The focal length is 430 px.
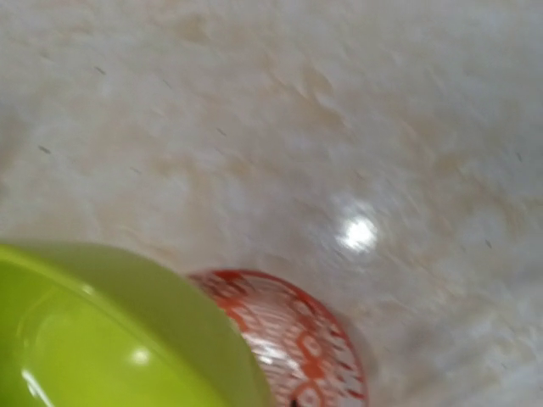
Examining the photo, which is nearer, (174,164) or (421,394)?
(421,394)

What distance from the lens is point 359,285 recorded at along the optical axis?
0.237 meters

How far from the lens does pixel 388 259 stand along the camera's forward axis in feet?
0.774

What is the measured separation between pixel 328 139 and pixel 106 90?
0.180 metres

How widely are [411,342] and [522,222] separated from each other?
0.091 m

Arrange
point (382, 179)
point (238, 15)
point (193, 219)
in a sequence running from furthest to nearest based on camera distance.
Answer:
point (238, 15)
point (193, 219)
point (382, 179)

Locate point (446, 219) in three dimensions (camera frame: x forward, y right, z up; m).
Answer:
(0.231, 0.100, -0.009)

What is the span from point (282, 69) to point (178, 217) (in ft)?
0.389

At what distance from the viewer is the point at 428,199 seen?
0.774 feet

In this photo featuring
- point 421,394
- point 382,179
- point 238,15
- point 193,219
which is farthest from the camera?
point 238,15

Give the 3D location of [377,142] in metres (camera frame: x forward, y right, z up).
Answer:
(0.251, 0.066, 0.036)

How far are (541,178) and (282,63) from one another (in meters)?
0.176

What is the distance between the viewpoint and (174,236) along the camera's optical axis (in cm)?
27.6

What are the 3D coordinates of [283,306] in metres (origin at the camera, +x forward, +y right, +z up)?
(0.190, 0.007, -0.046)

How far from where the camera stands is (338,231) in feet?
0.810

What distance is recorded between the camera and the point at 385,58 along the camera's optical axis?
26.1 cm

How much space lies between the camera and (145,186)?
0.290 m

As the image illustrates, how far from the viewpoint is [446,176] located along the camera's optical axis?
0.773ft

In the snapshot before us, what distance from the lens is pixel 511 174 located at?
0.739 feet

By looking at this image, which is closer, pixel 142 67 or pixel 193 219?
pixel 193 219

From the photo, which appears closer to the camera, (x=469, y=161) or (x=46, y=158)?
(x=469, y=161)

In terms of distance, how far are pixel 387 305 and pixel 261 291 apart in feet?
0.263

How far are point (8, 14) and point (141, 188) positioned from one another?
0.277m
